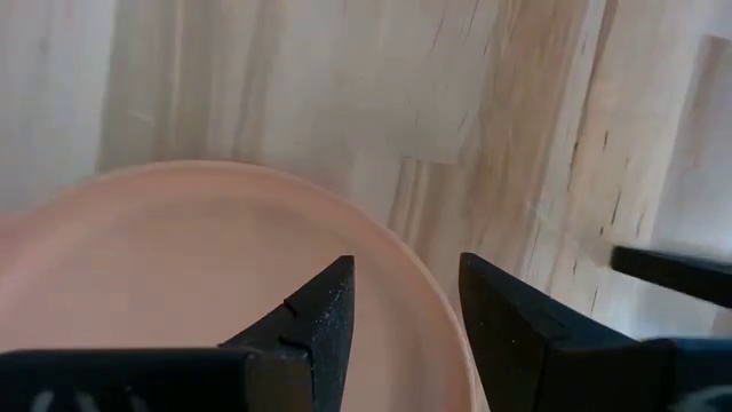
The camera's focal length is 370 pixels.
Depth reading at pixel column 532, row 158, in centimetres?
15.1
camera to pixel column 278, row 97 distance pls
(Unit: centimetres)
13.4
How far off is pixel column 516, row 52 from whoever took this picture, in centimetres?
14.5
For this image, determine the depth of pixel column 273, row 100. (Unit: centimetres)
13.4
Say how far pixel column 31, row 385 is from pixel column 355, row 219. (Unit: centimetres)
11.2
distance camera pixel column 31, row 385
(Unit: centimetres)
3.5
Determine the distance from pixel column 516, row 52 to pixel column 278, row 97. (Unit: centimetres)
9.4
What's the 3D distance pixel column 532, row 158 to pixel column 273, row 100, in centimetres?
10.5
